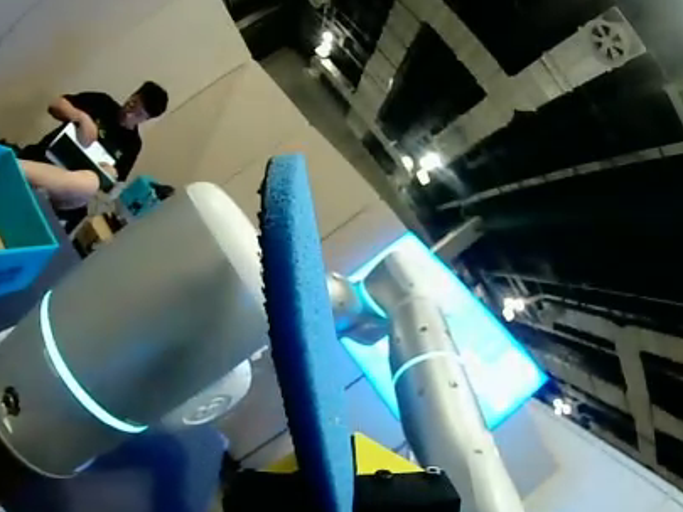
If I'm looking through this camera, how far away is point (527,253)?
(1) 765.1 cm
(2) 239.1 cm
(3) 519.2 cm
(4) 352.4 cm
(3)
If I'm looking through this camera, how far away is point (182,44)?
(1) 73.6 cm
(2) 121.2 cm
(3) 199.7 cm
(3)
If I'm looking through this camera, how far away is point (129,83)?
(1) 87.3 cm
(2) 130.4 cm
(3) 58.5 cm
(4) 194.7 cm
(4)
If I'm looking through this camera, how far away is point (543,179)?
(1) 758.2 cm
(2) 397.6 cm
(2)
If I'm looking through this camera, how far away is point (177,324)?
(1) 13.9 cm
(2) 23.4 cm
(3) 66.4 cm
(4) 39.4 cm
(1)
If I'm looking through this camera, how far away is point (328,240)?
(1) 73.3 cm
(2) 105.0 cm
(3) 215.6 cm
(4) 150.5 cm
(3)
